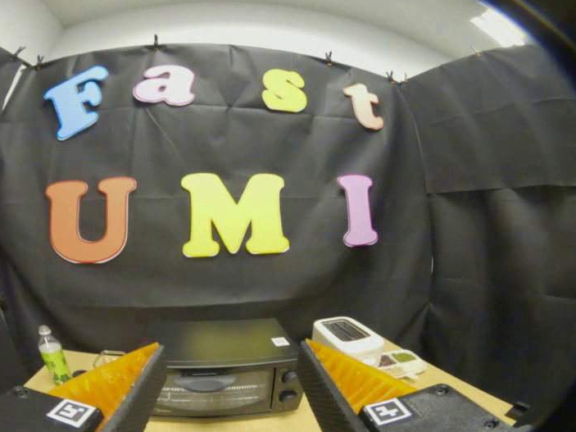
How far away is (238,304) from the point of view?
763 mm

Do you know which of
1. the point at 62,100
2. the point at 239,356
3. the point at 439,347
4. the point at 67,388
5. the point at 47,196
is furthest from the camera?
the point at 439,347

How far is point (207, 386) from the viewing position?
0.33 meters

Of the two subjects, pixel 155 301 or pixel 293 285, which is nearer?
pixel 155 301

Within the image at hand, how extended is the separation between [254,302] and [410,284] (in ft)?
2.27

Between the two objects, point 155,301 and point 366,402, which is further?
point 155,301

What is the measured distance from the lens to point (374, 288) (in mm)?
982

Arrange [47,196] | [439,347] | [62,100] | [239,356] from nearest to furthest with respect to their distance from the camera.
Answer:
[239,356]
[47,196]
[62,100]
[439,347]

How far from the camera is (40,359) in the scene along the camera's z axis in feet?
1.56

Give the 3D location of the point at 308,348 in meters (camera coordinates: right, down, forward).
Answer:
(0.014, 0.079, 0.126)

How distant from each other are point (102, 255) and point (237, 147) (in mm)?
610

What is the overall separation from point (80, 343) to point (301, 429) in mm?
725

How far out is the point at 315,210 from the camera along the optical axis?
0.95 metres

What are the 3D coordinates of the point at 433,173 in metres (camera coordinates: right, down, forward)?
(0.686, -0.245, 1.114)

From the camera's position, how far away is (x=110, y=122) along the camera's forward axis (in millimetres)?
748

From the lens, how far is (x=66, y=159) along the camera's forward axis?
664 mm

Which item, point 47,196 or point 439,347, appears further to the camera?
point 439,347

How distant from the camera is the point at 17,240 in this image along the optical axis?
20.45 inches

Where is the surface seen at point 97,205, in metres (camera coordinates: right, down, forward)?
(-0.585, -0.058, 0.685)

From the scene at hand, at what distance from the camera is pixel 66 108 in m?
0.68

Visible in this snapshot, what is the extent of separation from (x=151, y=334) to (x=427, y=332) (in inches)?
44.39

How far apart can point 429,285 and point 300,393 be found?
90.1 centimetres

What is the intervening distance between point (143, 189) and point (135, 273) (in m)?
0.31
